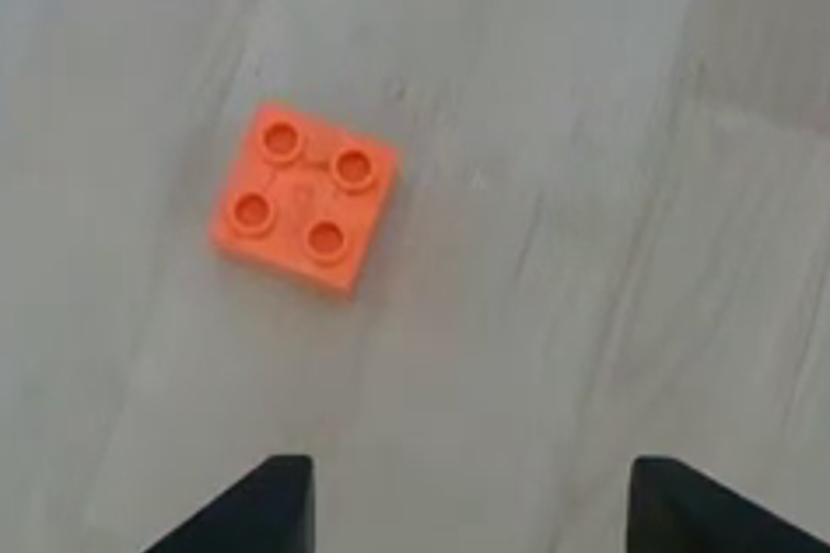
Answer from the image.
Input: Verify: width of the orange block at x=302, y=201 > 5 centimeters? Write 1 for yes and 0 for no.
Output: 0
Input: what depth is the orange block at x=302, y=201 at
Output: Approximately 23.4 centimeters.
